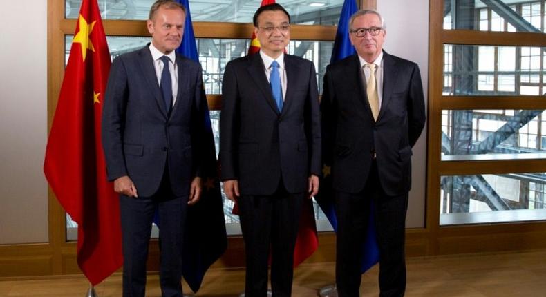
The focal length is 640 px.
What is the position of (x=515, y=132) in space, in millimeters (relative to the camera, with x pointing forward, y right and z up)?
(4645, 1771, 113)

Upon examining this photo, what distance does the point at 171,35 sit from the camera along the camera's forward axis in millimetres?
2938

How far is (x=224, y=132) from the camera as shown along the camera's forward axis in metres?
2.96

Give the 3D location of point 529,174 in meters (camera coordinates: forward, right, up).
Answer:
(4.65, 1.87, -0.19)

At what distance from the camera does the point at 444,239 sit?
438 cm

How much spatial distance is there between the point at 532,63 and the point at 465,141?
750 mm

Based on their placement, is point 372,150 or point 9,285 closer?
point 372,150

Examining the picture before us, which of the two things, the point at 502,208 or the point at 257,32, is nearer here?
the point at 257,32

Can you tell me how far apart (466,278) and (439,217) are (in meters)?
0.54

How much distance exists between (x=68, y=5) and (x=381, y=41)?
1.90 m

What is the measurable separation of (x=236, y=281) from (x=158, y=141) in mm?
1310

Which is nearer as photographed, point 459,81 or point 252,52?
point 252,52

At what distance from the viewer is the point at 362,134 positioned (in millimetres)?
3070

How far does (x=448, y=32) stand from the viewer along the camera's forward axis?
4262mm

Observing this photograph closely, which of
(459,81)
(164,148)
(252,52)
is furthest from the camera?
(459,81)

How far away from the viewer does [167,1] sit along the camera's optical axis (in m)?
2.97

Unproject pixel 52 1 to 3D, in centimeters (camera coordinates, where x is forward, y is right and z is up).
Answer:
(369, -128, 86)

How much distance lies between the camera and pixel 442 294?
3641 millimetres

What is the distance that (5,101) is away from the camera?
3701 mm

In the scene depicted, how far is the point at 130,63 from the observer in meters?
2.95

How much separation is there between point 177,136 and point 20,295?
4.70 ft

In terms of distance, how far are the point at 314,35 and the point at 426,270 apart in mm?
1672

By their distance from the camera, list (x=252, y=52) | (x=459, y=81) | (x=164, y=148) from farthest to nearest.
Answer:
(x=459, y=81)
(x=252, y=52)
(x=164, y=148)
